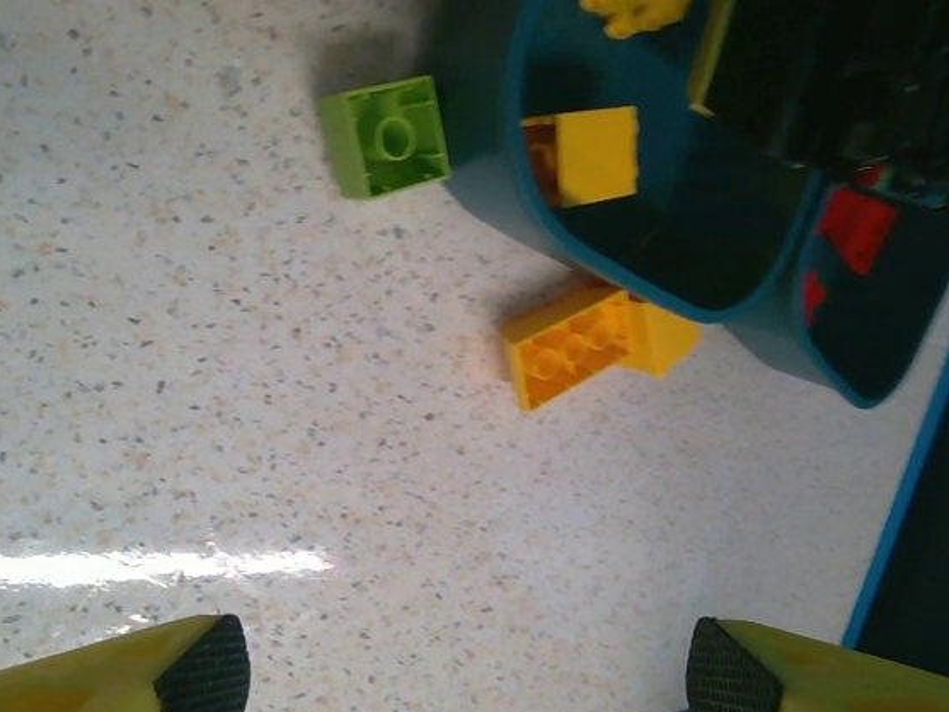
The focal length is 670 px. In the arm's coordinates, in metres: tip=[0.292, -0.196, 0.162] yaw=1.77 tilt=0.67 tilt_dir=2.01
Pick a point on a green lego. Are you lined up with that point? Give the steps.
Green lego: pixel (385, 138)
Where the gripper would land, going straight down: (174, 396)
Offset right in the image: about 0.069 m
Offset up in the image: about 0.077 m
Image right, in the arm's axes = (cos(yaw), sin(yaw)) = (cos(1.77), sin(1.77)) = (-0.198, 0.980)
Image up, in the arm's axes = (-sin(yaw), cos(yaw)) = (-0.980, -0.198)
Move = offset right * image right + offset up * image up = 0.069 * (-0.198, 0.980) + 0.077 * (-0.980, -0.198) = (-0.089, 0.052) m
Goal = tip + move = (0.292, -0.196) + (-0.089, 0.052) = (0.203, -0.144) m
Distance to move = sqrt((-0.089)^2 + 0.052^2) = 0.103 m
Lined up (within 0.02 m)? 0.103 >= 0.02, so no
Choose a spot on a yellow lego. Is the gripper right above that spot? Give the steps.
Yellow lego: pixel (569, 346)
Where the gripper would land, going straight down: (174, 396)
Offset right in the image: about 0.156 m
Offset up in the image: about -0.003 m
Image right, in the arm's axes = (cos(yaw), sin(yaw)) = (cos(1.77), sin(1.77)) = (-0.198, 0.980)
Image up, in the arm's axes = (-sin(yaw), cos(yaw)) = (-0.980, -0.198)
Move = offset right * image right + offset up * image up = 0.156 * (-0.198, 0.980) + (-0.003) * (-0.980, -0.198) = (-0.028, 0.153) m
Goal = tip + move = (0.292, -0.196) + (-0.028, 0.153) = (0.264, -0.043) m
Distance to move = sqrt((-0.028)^2 + 0.153^2) = 0.156 m
Lined up (within 0.02 m)? 0.156 >= 0.02, so no
